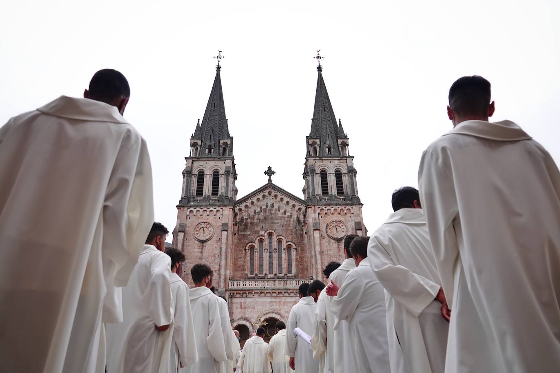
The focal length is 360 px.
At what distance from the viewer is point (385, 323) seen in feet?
13.3

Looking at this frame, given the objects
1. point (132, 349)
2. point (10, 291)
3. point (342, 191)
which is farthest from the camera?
point (342, 191)

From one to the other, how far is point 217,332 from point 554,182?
4986 millimetres

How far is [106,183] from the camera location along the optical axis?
224 centimetres

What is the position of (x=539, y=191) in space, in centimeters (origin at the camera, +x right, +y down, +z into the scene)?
(153, 3, 213)

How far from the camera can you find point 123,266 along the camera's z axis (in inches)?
93.7

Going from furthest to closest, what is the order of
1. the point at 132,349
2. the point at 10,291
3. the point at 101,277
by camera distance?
the point at 132,349 > the point at 101,277 > the point at 10,291

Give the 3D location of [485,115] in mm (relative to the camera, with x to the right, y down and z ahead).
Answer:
(1460, -509, 2580)

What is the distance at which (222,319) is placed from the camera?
252 inches

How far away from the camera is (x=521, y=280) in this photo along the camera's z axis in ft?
6.07

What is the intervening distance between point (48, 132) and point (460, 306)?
2727mm

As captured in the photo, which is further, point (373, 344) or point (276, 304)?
point (276, 304)

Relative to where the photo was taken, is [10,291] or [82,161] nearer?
[10,291]

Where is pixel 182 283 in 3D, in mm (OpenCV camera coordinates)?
(-1364, 1352, 5066)

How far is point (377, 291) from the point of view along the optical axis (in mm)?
4234

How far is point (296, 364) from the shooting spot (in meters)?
7.46

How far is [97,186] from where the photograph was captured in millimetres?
2182

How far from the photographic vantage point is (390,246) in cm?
342

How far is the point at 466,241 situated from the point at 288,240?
26507mm

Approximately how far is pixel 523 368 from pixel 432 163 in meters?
1.23

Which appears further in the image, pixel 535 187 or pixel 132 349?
pixel 132 349

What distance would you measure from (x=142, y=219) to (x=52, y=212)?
0.54 metres

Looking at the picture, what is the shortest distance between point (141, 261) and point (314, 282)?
13.4 feet
